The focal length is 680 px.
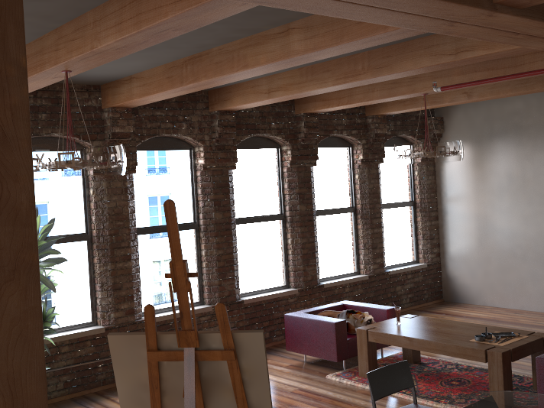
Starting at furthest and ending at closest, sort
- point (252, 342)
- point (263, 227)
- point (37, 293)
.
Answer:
point (263, 227) > point (252, 342) > point (37, 293)

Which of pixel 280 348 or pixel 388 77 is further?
pixel 280 348

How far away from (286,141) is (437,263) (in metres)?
3.91

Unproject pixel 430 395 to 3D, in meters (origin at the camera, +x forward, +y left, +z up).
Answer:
(6.67, -1.55, -1.87)

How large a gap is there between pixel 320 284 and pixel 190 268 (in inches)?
84.7

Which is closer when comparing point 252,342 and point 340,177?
point 252,342

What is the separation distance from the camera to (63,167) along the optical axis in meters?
4.74

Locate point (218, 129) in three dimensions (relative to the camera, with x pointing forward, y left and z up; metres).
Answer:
(8.38, 0.67, 0.93)

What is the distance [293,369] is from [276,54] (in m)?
4.10

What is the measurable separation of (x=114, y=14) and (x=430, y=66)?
2978 millimetres

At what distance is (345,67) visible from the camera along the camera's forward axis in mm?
6681

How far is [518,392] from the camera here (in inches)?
152

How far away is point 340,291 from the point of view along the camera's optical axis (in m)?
10.0

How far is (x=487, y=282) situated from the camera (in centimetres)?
1096

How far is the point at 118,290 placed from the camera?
7693mm

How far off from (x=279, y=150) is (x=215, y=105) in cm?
146

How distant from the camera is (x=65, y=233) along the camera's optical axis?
7494mm

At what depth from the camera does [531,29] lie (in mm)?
4411

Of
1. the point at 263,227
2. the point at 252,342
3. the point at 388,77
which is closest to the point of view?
the point at 252,342

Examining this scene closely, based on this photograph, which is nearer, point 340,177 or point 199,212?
point 199,212

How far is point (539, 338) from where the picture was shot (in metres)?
6.52

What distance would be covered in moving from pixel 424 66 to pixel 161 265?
404cm

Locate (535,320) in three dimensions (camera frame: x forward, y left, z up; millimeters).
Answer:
(9760, -3770, -1663)
